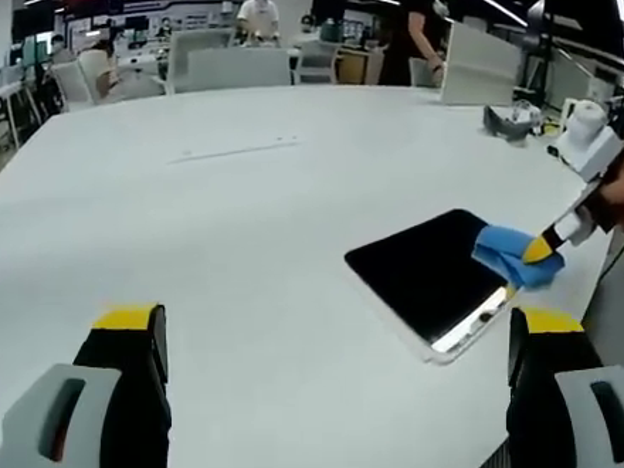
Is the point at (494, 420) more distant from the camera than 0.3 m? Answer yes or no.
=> no
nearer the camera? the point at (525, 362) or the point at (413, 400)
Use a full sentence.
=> When the point at (525, 362) and the point at (413, 400) are compared by distance to the camera, the closer is the point at (525, 362).
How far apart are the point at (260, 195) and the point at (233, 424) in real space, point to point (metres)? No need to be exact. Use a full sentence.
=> A straight line from the point at (260, 195) to the point at (233, 424) would be 0.33 m long.
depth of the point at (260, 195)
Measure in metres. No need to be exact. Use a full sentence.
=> From the viewpoint of this photo, the point at (260, 195) is 0.45 m away.
